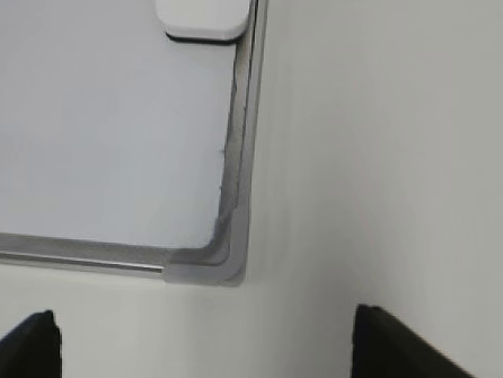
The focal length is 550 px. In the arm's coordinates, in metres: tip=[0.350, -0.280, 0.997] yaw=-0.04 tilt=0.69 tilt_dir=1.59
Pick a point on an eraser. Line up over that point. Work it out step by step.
Eraser: at (203, 8)
Spot straight below the gripper: (214, 366)
Offset right in the image ≈ -0.005 m
Offset up in the image ≈ 0.240 m
Image right, in the arm's axes = (cos(yaw), sin(yaw)) = (cos(-0.04), sin(-0.04)) = (0.999, -0.040)
Image up, in the arm's axes = (-sin(yaw), cos(yaw)) = (0.040, 0.999)
Move = offset right × image right + offset up × image up = -0.005 × (0.999, -0.040) + 0.240 × (0.040, 0.999) = (0.005, 0.240) m
New position = tip + move = (0.350, -0.280) + (0.005, 0.240) = (0.355, -0.040) m
Length of the move = √(0.005² + 0.240²) = 0.240 m
Lined up to begin with (within 0.02 m)? 0.240 ≥ 0.02, so no
